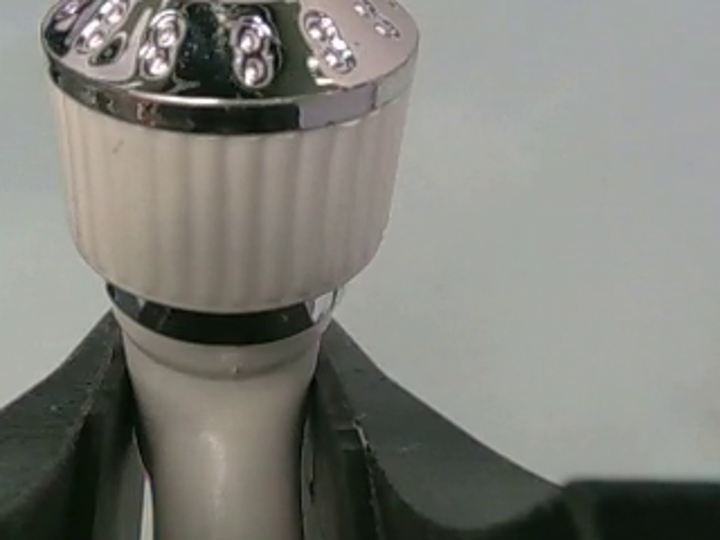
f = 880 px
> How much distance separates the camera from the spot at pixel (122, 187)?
Roughly 9.1 centimeters
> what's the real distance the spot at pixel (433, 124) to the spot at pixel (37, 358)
Roughly 29.0 centimeters
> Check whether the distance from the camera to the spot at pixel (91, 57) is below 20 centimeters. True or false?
True
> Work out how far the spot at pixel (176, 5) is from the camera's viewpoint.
Roughly 8.9 centimeters
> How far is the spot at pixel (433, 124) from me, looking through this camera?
Roughly 58.4 centimeters
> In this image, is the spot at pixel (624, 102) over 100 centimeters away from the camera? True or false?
False
